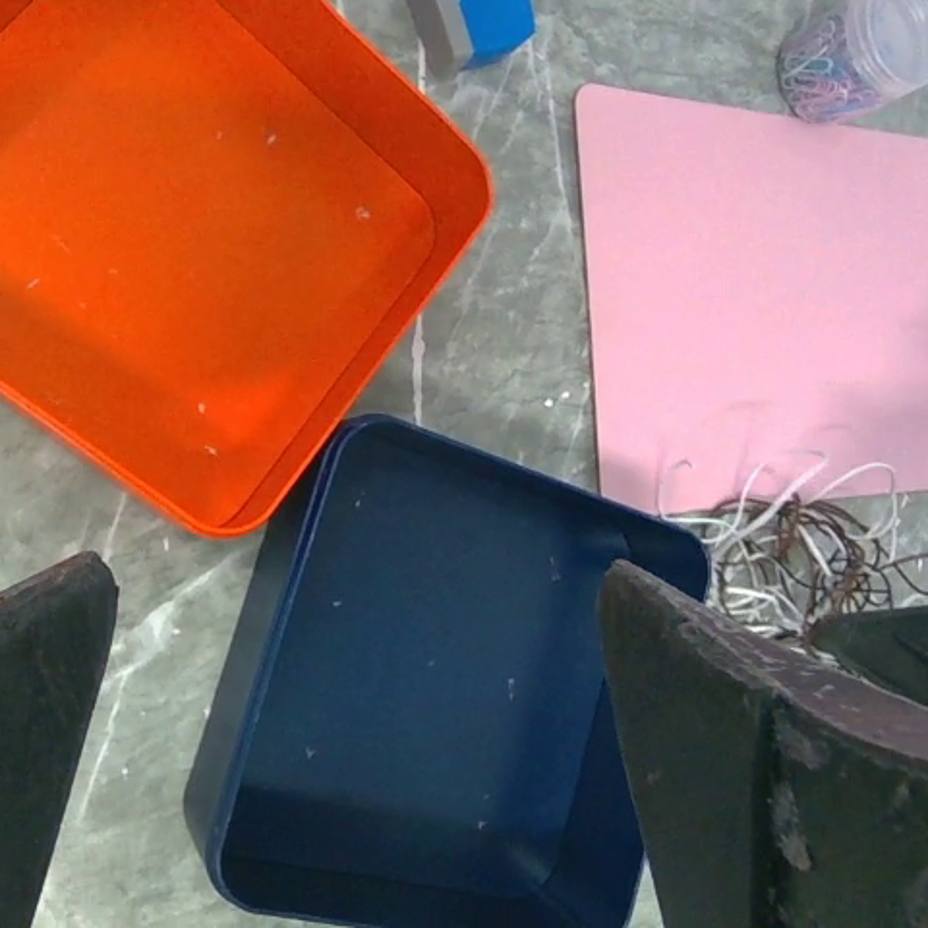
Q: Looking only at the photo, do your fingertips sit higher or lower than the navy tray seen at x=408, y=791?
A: higher
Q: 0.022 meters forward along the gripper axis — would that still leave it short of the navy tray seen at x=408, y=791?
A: yes
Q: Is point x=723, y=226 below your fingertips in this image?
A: no
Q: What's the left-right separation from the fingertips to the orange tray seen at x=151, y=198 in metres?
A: left: 0.090
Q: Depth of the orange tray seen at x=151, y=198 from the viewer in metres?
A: 0.334
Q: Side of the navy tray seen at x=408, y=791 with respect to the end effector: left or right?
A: right
